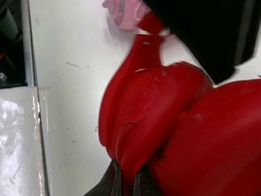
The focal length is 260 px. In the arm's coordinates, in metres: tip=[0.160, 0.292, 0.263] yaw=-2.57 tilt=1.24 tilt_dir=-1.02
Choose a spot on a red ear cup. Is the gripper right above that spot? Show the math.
Red ear cup: at (151, 119)
Spot straight below the gripper: (130, 166)
Gap right in the picture ~ 0.008 m
Gap up in the picture ~ 0.012 m
Picture right, in the arm's axes = (cos(yaw), sin(yaw)) = (cos(-2.57), sin(-2.57)) = (-0.841, -0.541)
Picture up, in the arm's axes = (-sin(yaw), cos(yaw)) = (0.541, -0.841)
Move = gap right * picture right + gap up * picture up = 0.008 * (-0.841, -0.541) + 0.012 * (0.541, -0.841) = (0.000, -0.014) m
Goal = tip + move = (0.160, 0.292) + (0.000, -0.014) = (0.160, 0.278) m
Length of the move = sqrt(0.000**2 + (-0.014)**2) = 0.014 m
Lined up (within 0.02 m)? 0.014 < 0.02, so yes
